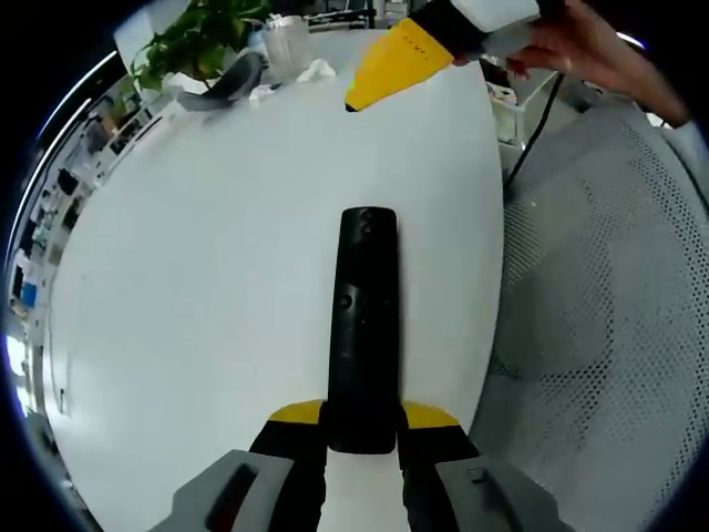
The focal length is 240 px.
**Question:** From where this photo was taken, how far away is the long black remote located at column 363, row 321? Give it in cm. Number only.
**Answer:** 11.4

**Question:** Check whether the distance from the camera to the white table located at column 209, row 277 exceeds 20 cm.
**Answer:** No.

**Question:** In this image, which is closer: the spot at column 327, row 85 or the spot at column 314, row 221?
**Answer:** spot at column 314, row 221

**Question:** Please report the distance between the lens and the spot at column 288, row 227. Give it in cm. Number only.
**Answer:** 16.7

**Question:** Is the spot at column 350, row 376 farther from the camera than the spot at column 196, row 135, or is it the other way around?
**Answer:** spot at column 196, row 135

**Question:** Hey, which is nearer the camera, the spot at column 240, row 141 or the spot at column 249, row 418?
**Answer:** spot at column 249, row 418

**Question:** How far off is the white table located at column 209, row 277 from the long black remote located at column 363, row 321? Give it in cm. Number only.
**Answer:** 13.2

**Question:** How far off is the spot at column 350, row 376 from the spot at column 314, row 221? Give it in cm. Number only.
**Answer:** 11.4

